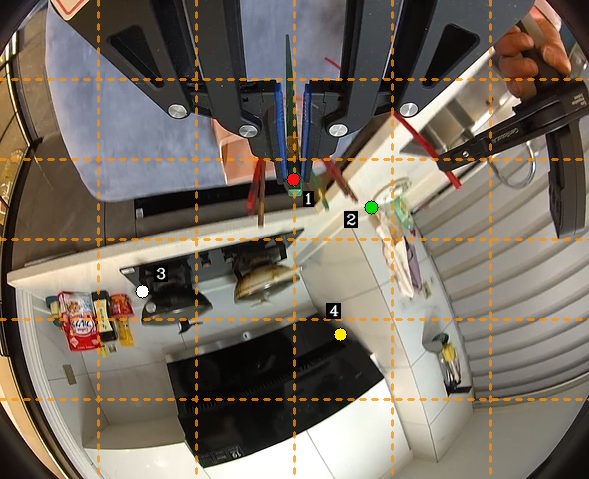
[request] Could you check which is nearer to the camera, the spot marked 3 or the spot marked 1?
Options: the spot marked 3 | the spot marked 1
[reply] the spot marked 1
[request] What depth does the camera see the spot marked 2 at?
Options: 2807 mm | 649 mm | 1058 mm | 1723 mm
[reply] 1058 mm
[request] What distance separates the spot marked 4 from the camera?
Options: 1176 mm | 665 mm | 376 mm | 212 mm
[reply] 1176 mm
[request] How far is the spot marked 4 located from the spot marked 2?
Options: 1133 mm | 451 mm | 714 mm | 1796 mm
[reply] 714 mm
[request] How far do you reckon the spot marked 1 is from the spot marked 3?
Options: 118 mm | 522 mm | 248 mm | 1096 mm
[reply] 1096 mm
